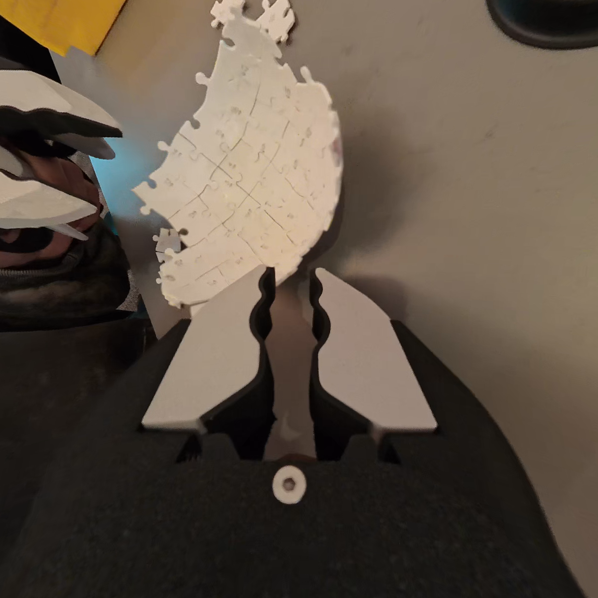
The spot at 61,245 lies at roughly 24.6 cm from the camera.
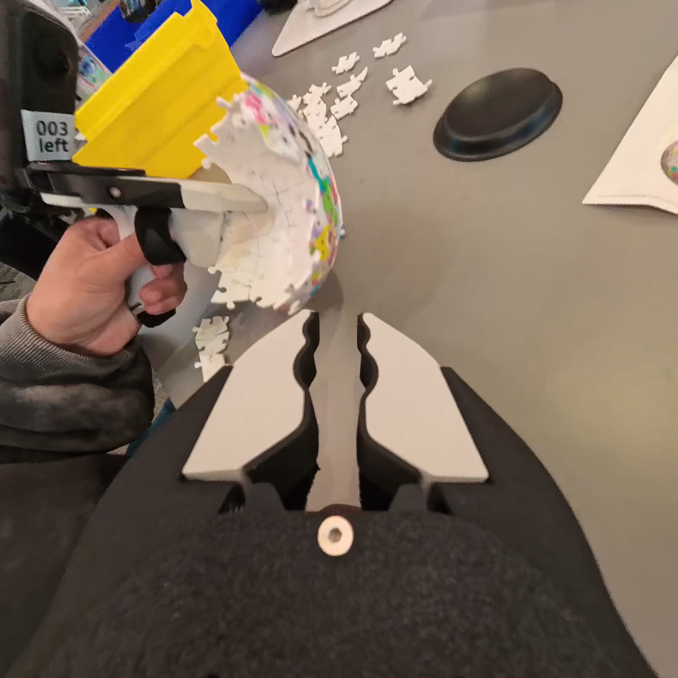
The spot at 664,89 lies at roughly 18.0 cm from the camera.
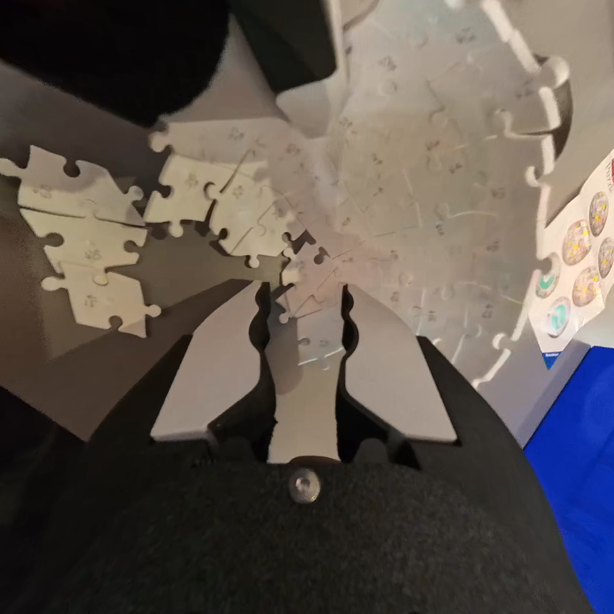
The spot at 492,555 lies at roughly 4.1 cm from the camera.
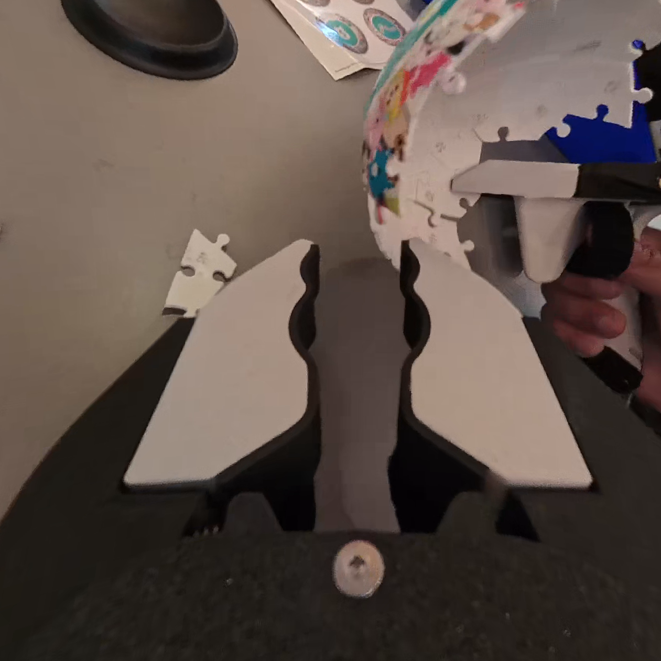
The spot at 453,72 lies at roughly 9.3 cm from the camera.
